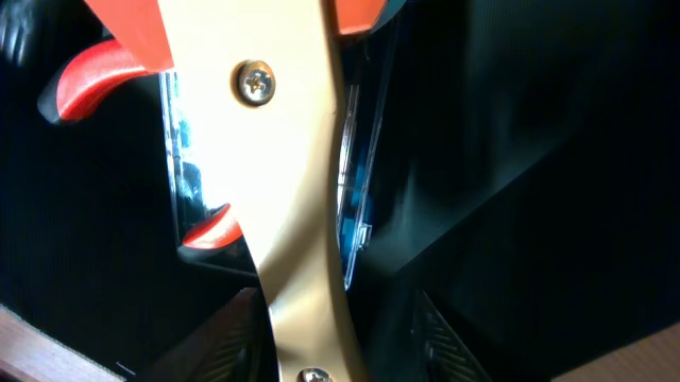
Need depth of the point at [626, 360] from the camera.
Around 176 mm.
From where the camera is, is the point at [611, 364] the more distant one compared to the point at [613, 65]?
Yes.
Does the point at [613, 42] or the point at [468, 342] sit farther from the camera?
The point at [613, 42].
